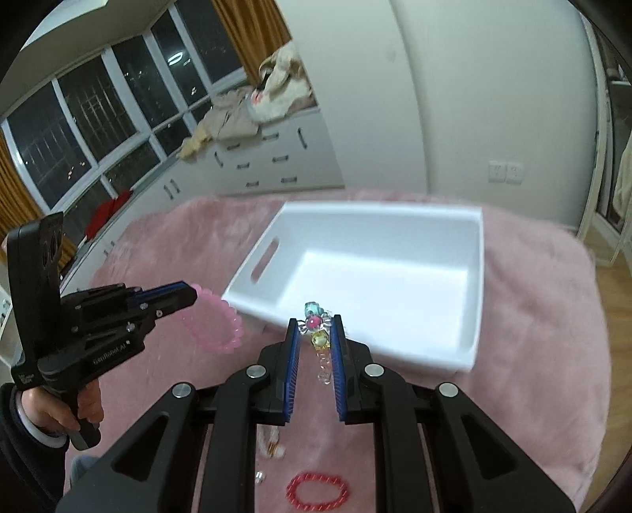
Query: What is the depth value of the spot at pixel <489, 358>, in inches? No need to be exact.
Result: about 8 in
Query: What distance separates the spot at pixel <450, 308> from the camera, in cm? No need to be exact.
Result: about 28 cm
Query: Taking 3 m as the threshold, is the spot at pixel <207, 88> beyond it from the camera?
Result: no
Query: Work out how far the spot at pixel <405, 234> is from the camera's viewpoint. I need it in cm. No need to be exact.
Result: about 30 cm
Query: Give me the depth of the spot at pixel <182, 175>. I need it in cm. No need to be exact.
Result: about 172 cm
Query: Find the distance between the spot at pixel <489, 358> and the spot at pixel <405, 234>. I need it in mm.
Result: about 196 mm
